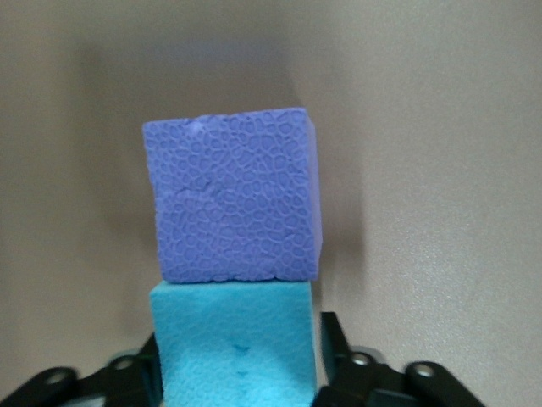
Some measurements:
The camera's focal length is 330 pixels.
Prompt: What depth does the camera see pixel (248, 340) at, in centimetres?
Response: 11.3 cm

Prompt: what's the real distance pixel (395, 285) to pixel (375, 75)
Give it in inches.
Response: 4.1 in

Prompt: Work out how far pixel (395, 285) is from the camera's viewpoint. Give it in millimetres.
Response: 164 mm

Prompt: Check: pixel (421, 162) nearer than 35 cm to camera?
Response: yes

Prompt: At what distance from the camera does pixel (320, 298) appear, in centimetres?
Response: 17.2 cm

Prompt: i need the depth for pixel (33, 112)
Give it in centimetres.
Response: 19.0 cm

